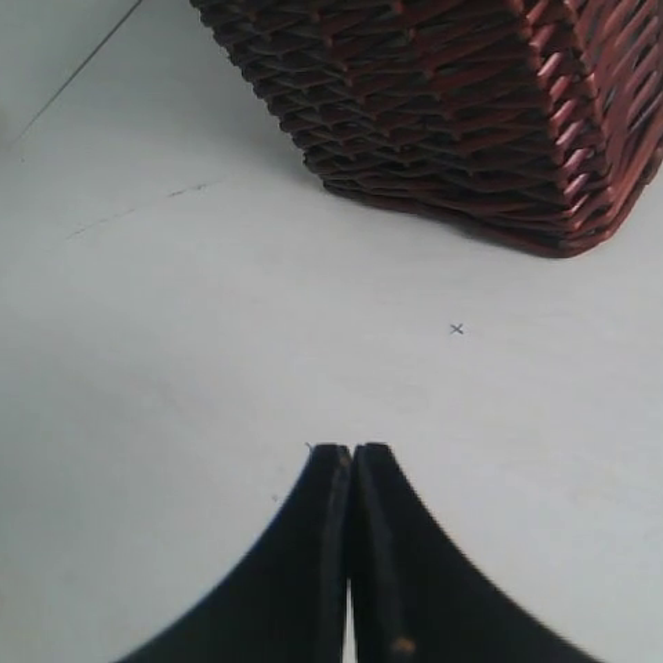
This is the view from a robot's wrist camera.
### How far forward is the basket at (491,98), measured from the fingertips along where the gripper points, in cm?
21.8 cm

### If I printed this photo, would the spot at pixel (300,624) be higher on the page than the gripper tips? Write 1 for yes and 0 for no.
0

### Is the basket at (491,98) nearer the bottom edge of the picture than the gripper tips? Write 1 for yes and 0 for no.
0

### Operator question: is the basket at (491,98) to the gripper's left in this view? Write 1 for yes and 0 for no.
0

